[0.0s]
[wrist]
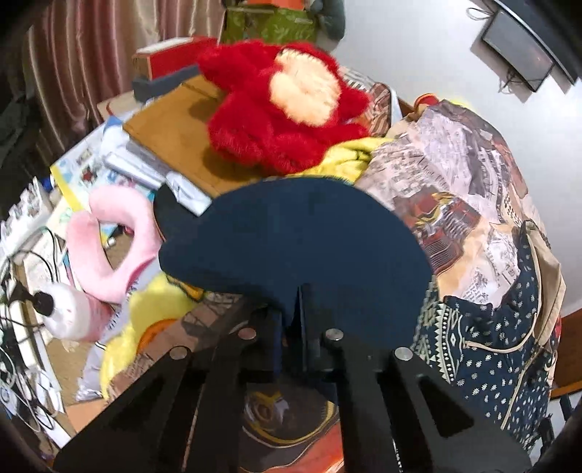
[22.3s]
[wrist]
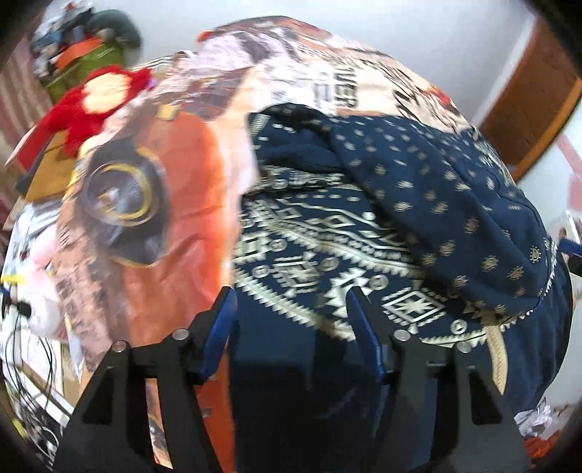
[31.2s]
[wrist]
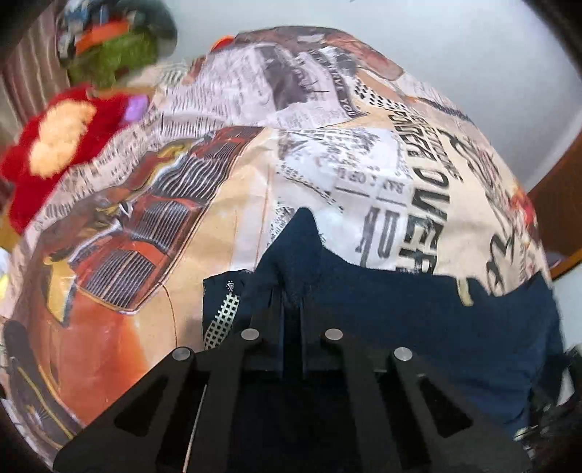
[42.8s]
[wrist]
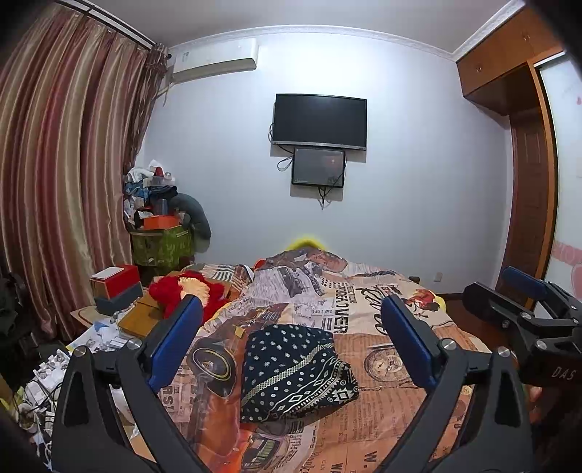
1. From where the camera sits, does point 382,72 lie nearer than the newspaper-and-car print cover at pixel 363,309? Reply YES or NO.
NO
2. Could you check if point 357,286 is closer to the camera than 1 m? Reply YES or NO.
YES
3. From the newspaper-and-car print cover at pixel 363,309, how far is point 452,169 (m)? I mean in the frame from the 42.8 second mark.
1.735 m
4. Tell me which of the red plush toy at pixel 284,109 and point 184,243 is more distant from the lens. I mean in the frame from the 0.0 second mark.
the red plush toy at pixel 284,109
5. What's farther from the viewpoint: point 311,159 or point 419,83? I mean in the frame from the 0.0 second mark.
point 419,83
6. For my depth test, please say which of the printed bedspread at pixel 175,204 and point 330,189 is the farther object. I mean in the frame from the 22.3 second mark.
point 330,189
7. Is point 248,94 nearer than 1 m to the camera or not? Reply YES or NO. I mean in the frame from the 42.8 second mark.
NO
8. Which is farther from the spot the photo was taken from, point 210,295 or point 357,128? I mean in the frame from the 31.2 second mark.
point 357,128
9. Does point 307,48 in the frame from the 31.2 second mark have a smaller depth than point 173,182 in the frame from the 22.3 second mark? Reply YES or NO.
NO
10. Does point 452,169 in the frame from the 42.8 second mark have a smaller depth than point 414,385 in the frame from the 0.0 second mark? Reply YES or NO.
NO
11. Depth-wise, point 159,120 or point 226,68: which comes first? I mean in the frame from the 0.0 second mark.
point 226,68
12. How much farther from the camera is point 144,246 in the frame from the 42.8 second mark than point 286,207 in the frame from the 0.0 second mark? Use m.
1.329 m
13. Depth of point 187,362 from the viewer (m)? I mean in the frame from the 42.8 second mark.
0.393 m
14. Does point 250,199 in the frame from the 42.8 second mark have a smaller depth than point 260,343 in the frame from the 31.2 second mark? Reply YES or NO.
NO
